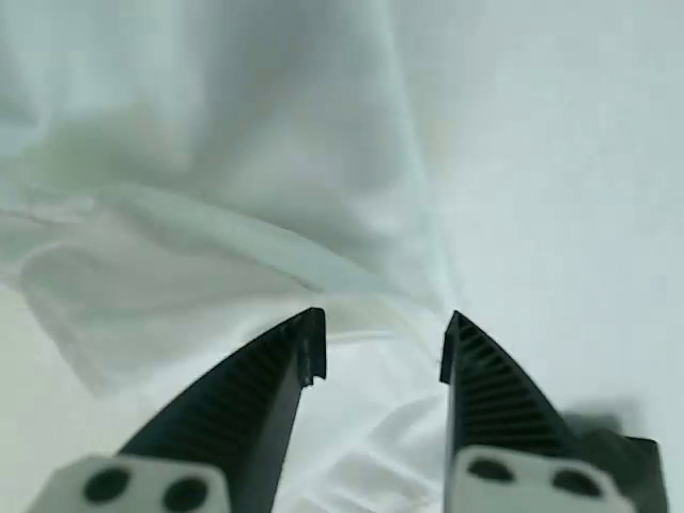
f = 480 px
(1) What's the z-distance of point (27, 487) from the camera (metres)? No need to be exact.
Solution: Approx. 0.15 m
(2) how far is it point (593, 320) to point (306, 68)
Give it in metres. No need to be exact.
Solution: Approx. 0.14 m
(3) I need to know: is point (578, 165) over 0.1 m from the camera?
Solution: Yes
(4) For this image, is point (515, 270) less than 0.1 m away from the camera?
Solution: No
